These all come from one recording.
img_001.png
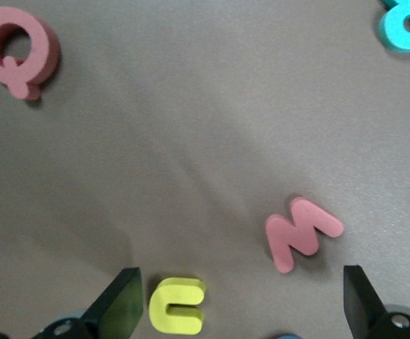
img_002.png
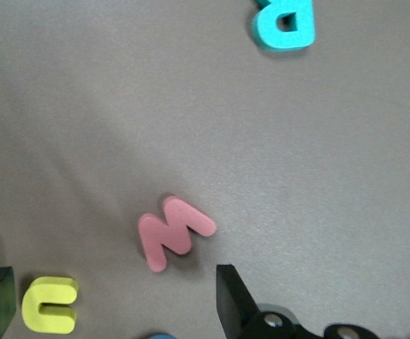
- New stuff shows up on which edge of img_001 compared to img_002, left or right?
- Left
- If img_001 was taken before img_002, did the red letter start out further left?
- No
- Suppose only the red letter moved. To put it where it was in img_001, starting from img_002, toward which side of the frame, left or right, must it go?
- Right
